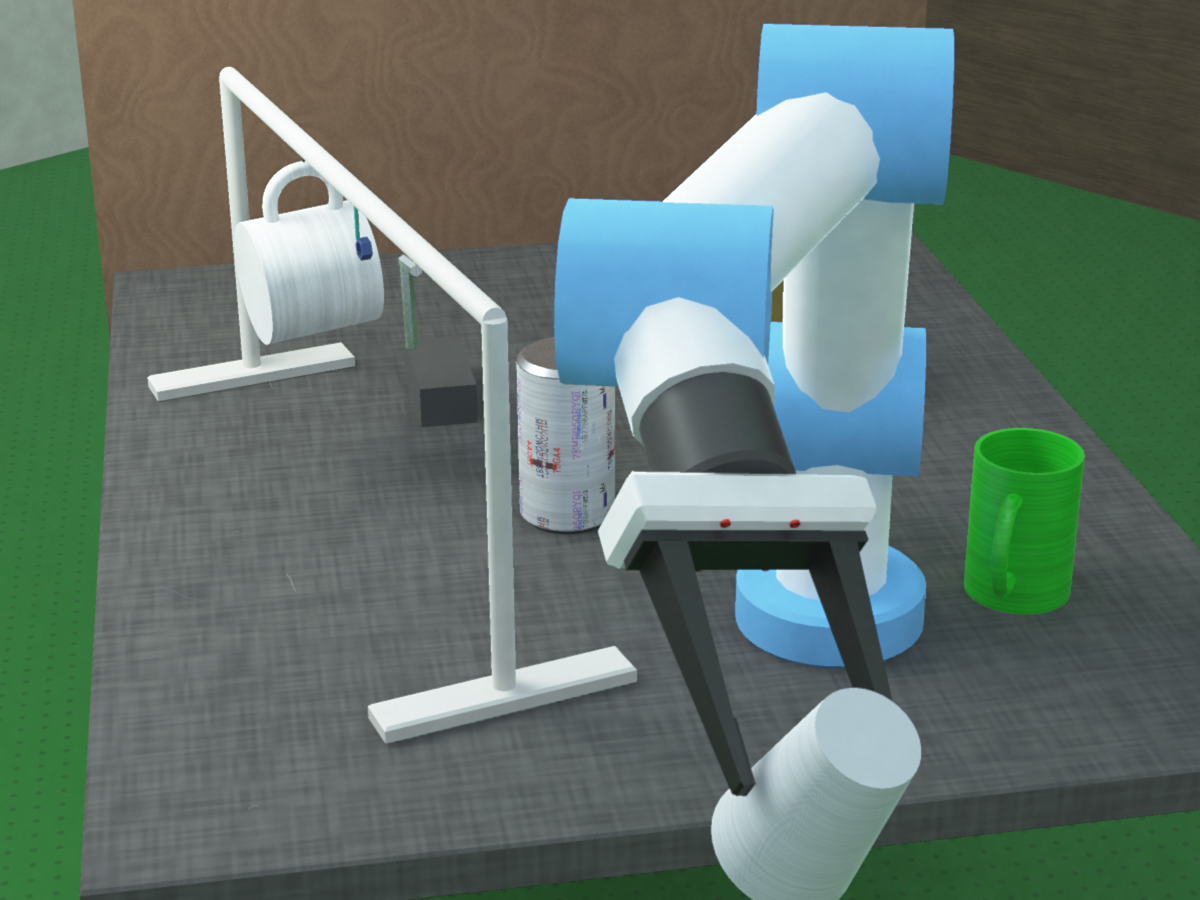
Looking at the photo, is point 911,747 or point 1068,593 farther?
point 1068,593

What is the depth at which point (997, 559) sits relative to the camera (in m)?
1.331

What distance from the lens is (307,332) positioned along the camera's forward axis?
1495mm

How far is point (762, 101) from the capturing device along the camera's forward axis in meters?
1.096

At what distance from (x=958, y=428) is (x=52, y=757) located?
1198mm

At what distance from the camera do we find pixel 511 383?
1712mm

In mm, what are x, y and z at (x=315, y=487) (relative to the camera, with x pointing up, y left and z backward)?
(-27, 203, -1549)

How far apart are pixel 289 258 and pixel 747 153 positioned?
0.487 metres

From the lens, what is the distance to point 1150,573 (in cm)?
143.1

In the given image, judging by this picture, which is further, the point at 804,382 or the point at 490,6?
the point at 490,6

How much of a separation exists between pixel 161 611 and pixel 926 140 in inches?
23.45

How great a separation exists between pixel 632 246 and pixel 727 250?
0.044m

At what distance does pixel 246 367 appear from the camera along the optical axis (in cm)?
171.1

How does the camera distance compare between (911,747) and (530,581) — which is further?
(530,581)

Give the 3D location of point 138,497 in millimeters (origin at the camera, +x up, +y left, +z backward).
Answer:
(-34, 326, -1536)

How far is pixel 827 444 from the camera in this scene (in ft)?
4.180

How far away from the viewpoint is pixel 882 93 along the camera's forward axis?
1.090 meters

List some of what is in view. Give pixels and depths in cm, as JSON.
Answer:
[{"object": "hex key", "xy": [409, 300], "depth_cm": 131.6}, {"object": "mug", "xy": [1023, 520], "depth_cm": 135.5}]
